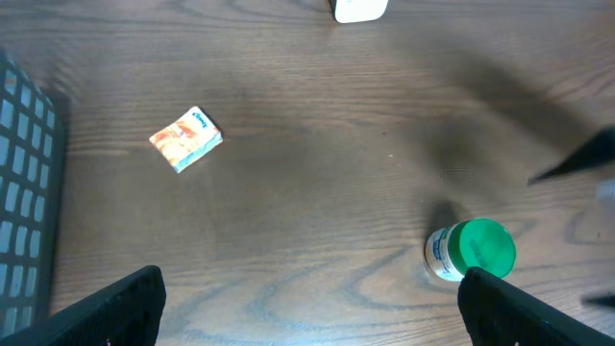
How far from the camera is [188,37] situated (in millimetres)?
479

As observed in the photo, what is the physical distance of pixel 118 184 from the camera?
1.287ft

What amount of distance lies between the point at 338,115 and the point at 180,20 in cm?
29.2

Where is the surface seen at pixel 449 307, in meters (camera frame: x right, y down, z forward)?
(0.176, 0.169, 0.391)

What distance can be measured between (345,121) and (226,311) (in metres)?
0.30

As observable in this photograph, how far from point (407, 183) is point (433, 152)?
0.221 ft

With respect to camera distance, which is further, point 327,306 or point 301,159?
point 301,159

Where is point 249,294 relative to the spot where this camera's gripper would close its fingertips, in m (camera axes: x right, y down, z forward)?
(-0.071, 0.110, 0.273)

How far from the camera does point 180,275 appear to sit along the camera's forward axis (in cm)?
36.6

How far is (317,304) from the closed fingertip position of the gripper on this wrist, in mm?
306

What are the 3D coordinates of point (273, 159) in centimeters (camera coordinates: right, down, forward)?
(-5.0, -1.9, 42.9)

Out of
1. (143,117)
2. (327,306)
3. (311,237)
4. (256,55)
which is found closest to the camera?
(327,306)

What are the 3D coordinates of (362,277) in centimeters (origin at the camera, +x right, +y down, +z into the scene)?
(6.6, 13.0, 39.1)

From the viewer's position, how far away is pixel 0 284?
10.31 inches

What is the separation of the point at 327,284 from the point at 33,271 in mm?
308

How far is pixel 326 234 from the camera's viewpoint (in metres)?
0.40

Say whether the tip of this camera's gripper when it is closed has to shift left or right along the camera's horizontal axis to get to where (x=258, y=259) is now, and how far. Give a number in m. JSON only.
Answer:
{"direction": "left", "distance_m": 0.063}

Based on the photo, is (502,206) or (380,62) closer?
(502,206)

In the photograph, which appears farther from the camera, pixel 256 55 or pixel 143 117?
pixel 256 55

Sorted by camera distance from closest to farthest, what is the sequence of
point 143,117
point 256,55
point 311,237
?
point 311,237 → point 143,117 → point 256,55

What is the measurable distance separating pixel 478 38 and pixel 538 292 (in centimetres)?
42.2

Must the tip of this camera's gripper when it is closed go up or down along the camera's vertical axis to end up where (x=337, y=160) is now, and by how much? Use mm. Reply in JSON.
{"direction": "up", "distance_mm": 51}

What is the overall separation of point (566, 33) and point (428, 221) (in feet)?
1.60

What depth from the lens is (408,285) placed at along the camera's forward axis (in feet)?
1.29

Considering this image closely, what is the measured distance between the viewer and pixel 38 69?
430 millimetres

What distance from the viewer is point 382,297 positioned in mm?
386

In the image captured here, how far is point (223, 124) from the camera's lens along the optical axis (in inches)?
17.21
